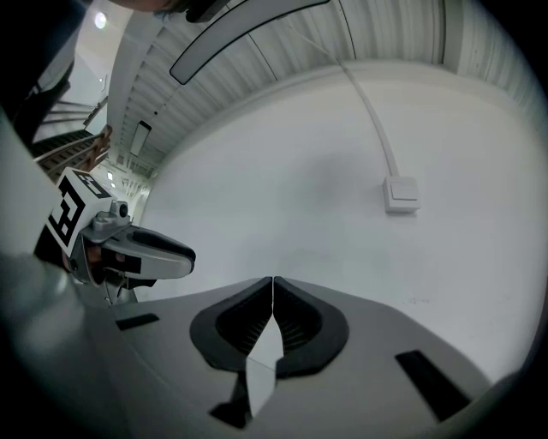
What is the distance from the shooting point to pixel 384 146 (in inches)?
12.08

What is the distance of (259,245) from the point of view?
0.412 metres

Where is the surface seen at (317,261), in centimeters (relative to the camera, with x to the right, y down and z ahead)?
(11.0, 11.5, 31.7)

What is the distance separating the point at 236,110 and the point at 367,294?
1.480 meters

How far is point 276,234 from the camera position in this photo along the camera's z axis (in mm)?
394

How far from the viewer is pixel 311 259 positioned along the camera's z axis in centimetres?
32.5

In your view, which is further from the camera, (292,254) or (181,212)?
(181,212)

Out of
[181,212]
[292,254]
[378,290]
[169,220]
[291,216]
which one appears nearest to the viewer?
[378,290]

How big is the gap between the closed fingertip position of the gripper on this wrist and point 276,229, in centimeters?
29.6

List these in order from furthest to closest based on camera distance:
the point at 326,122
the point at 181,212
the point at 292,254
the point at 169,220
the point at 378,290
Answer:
1. the point at 169,220
2. the point at 181,212
3. the point at 326,122
4. the point at 292,254
5. the point at 378,290

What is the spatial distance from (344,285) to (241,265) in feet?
1.048

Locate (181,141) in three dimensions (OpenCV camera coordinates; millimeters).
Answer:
(-1648, -1348, 1817)

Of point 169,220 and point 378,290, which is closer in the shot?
point 378,290

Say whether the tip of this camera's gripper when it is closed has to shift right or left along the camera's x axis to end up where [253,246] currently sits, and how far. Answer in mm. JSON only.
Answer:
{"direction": "left", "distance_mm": 62}

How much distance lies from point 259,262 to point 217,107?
1.856 m

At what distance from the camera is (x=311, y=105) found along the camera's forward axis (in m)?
0.518

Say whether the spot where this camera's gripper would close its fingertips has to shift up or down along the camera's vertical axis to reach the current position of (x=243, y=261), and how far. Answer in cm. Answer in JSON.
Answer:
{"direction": "down", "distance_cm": 9.8}

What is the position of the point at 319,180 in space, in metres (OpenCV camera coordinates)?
(0.140, -0.113, 0.381)

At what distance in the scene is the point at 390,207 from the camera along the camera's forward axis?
0.236 m

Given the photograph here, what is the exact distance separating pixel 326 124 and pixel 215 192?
607 millimetres

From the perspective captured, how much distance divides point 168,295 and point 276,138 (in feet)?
3.600

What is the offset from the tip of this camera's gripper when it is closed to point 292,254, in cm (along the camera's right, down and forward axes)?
(5.7, 5.2, 24.7)

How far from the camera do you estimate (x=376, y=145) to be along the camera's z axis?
1.057 ft

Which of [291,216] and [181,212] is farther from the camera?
[181,212]

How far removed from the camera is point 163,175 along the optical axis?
164.0 cm

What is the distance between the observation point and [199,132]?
130.8 centimetres

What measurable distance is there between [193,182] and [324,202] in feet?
2.973
